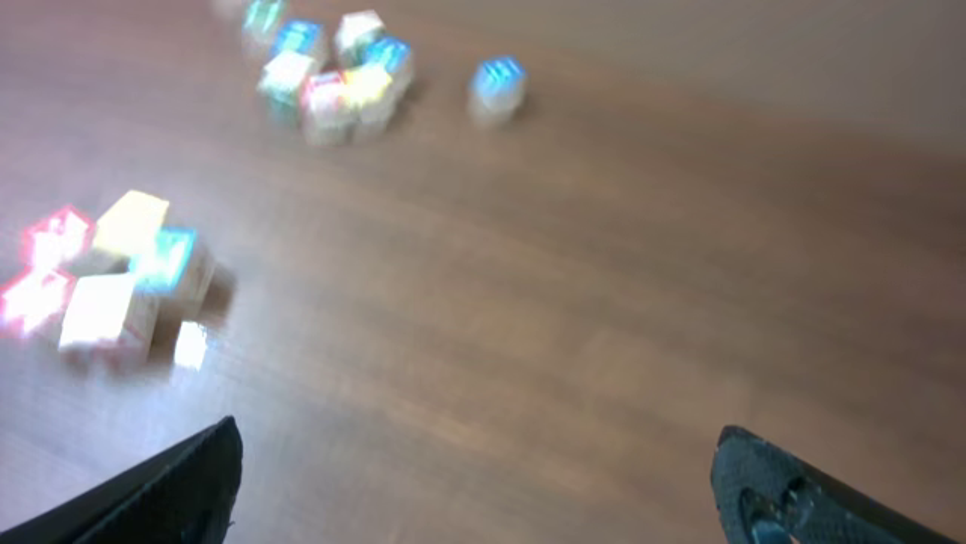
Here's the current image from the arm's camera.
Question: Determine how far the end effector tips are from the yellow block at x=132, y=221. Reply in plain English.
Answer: Straight-line range from the fingertips to the yellow block at x=132, y=221: 27.7 centimetres.

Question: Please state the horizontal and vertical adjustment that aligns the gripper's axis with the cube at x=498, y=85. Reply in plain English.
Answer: To center the cube at x=498, y=85 on the tool axis, the gripper moves 1.4 centimetres right and 4.4 centimetres up.

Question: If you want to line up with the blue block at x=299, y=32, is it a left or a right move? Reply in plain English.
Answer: With the gripper as reference, the blue block at x=299, y=32 sits to the left.

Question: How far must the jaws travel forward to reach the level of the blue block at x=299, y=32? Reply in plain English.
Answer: The approach depth from the fingertips to the blue block at x=299, y=32 is about 38.2 centimetres.

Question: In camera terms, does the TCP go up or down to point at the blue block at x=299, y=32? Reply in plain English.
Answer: To be aimed dead at the blue block at x=299, y=32, I should move in my camera view up.

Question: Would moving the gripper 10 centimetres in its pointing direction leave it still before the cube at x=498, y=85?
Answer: yep

